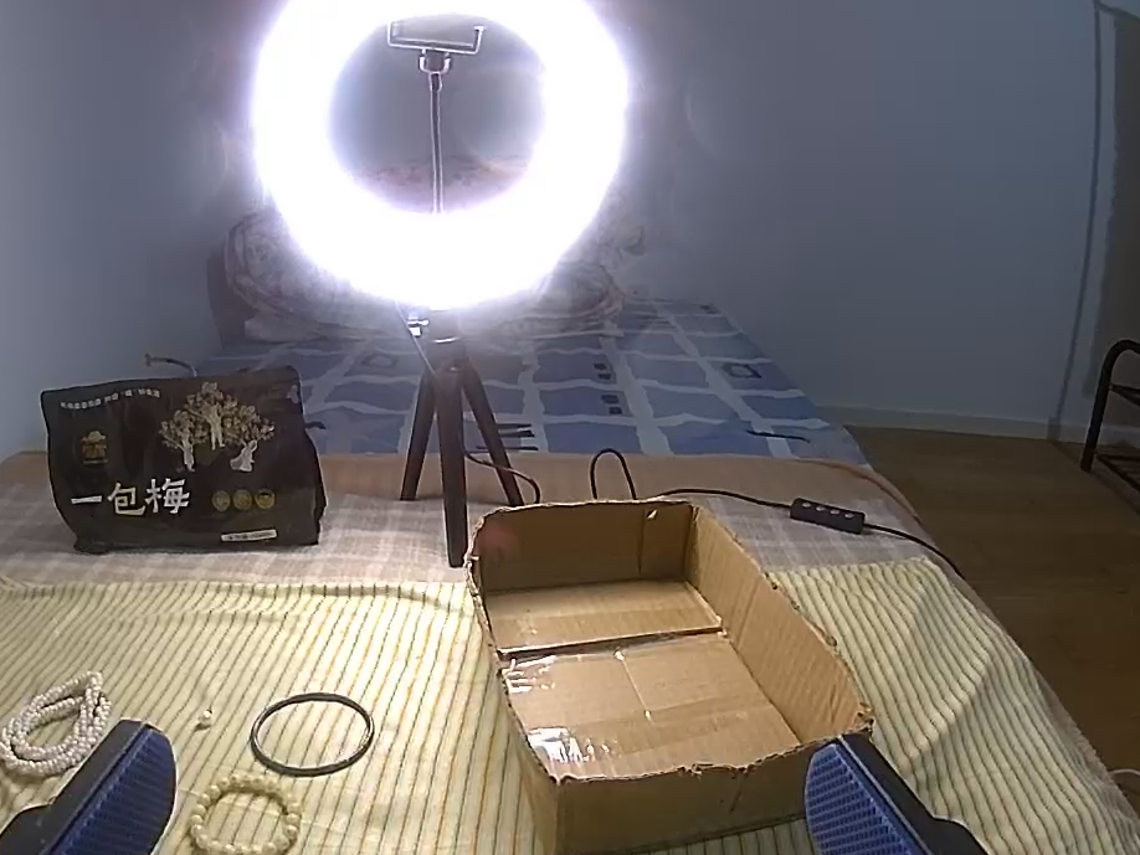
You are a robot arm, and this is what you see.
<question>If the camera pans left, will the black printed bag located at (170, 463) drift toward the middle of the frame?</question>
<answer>Yes.</answer>
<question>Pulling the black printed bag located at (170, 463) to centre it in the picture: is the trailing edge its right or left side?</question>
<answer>Left.</answer>
